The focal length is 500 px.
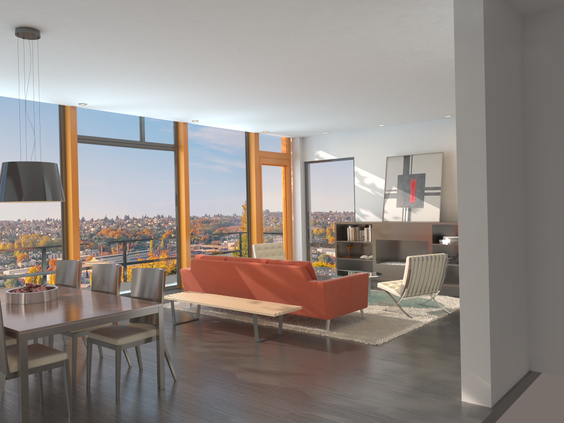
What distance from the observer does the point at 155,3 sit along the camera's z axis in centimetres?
402

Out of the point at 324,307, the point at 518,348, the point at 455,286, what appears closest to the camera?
the point at 518,348

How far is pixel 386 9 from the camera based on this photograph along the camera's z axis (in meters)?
4.25

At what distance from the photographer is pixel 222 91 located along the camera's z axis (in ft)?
23.3

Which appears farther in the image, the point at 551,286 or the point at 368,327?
the point at 368,327

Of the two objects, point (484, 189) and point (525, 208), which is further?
point (525, 208)

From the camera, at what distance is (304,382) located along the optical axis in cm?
433

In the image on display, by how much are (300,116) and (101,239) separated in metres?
4.07

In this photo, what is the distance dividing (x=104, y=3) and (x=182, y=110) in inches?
172

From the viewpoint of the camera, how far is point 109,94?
710 cm

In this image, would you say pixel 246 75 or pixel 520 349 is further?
pixel 246 75

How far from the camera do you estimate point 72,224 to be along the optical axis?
7.86 meters

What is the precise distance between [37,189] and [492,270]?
378cm

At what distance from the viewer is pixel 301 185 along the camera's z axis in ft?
39.1

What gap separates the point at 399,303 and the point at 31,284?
4883mm

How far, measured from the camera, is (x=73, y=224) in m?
7.86

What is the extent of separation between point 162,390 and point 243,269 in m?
2.49

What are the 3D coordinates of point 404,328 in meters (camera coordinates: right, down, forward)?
(1.45, 1.39, 5.98)

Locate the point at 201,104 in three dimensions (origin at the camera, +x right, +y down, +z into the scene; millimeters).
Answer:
(-1262, -1682, 7929)

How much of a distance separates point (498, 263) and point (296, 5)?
260 cm

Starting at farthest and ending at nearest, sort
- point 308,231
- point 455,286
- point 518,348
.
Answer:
point 308,231
point 455,286
point 518,348

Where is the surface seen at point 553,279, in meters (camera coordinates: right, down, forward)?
(2.34, 0.58, 4.35)

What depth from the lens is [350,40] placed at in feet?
16.5
